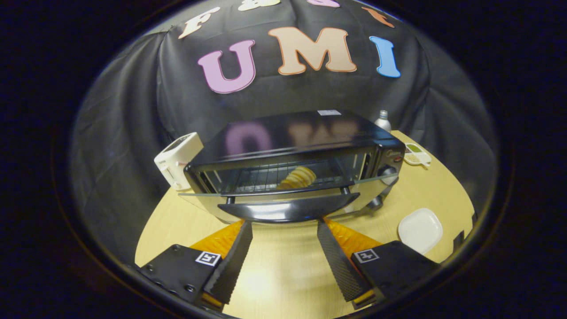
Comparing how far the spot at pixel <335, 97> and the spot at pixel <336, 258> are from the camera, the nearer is the spot at pixel <336, 258>.
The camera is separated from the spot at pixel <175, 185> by 401 millimetres.
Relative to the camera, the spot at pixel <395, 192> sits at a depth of 309 millimetres.
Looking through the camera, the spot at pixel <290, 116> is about 319 millimetres away.
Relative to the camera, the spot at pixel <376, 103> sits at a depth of 565 millimetres.
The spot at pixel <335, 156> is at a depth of 178 millimetres.
